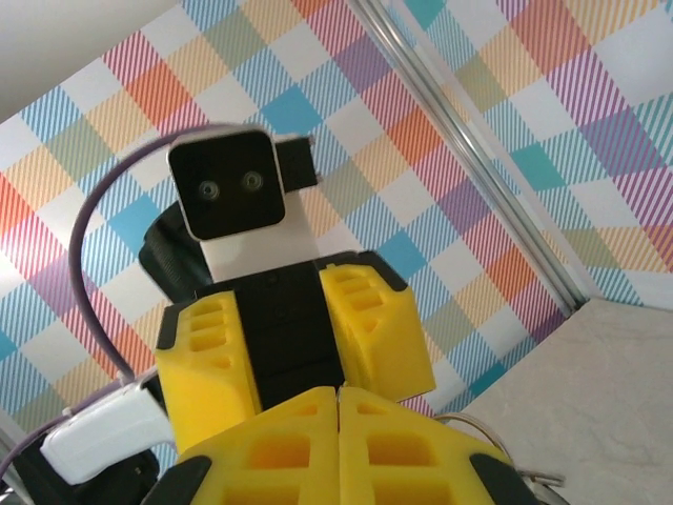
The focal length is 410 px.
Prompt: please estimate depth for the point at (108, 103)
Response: 746 mm

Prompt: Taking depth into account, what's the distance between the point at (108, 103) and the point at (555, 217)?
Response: 846 mm

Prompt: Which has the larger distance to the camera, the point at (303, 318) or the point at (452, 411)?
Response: the point at (452, 411)

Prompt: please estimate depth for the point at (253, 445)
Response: 70 mm

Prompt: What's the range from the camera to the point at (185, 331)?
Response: 131 mm

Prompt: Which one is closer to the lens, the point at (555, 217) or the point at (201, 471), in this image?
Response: the point at (201, 471)

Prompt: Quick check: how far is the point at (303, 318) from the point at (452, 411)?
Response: 787 mm

